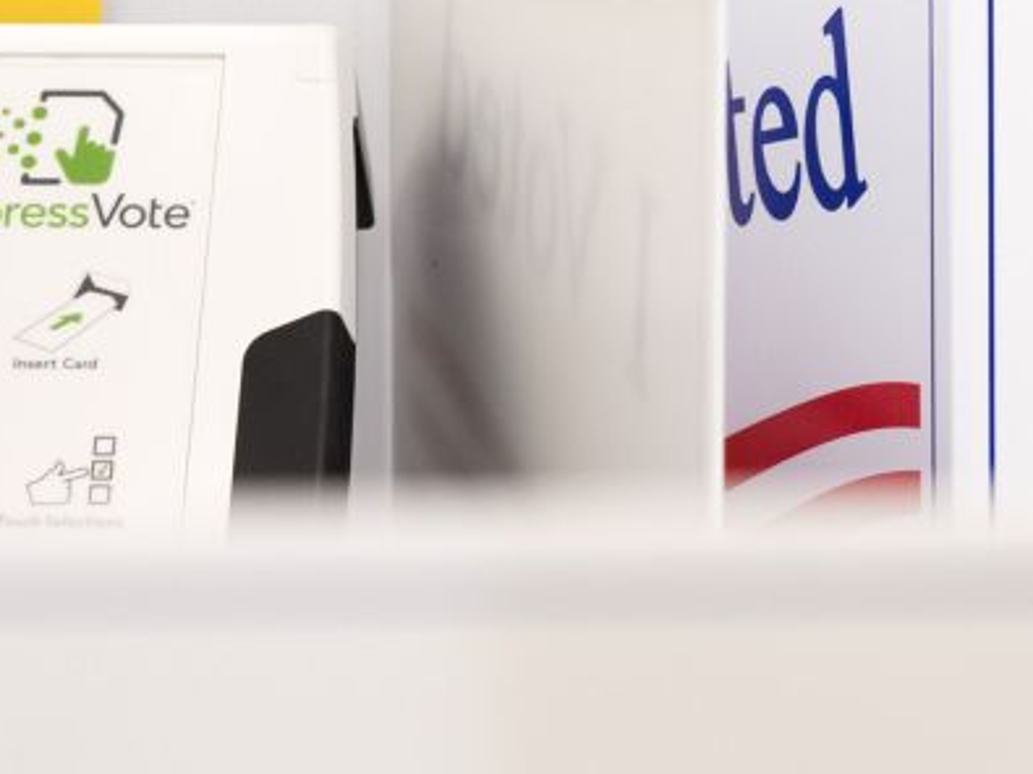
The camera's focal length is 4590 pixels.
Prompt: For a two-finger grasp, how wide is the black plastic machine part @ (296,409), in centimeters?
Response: 4.0 centimeters.

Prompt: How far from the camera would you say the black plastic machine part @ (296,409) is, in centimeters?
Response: 156.6 centimeters.

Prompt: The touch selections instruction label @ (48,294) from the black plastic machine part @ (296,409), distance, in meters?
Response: 0.099 meters.

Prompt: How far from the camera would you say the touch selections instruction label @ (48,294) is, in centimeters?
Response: 158.5 centimeters.

